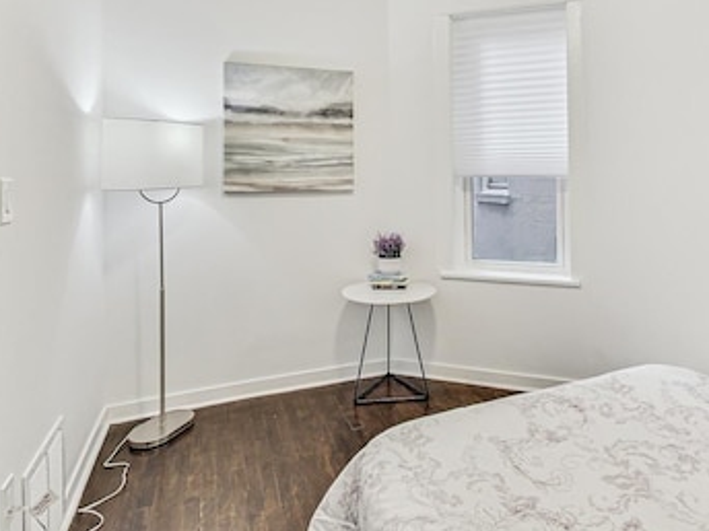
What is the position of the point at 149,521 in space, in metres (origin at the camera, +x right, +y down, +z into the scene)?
(-0.71, 0.92, 2.12)

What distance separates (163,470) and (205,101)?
6.04 feet

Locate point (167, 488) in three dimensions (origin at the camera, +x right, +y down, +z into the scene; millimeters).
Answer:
(-716, 888, 2345)

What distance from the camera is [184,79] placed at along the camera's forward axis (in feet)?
9.97

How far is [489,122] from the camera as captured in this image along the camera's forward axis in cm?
311

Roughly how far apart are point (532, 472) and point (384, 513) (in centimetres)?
41

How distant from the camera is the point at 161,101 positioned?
3.02 m

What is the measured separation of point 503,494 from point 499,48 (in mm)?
2557

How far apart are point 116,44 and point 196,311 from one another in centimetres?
142

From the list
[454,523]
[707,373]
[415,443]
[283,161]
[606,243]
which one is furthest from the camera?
[283,161]

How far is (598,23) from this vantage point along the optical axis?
2670 millimetres

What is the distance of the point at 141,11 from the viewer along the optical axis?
2.95 metres

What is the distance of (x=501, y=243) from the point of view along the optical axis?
10.6 ft

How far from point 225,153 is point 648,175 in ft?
7.18

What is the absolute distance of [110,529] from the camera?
82.4 inches

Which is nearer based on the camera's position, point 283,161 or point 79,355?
point 79,355

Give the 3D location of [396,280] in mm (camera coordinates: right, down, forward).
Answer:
(263, 86, 3128)

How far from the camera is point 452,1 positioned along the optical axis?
3098 millimetres

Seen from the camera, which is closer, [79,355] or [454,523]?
[454,523]

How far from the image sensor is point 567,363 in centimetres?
296

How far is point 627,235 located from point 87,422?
8.56 ft

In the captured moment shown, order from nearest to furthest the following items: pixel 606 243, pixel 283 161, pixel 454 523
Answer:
pixel 454 523 < pixel 606 243 < pixel 283 161

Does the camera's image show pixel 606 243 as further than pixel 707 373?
Yes
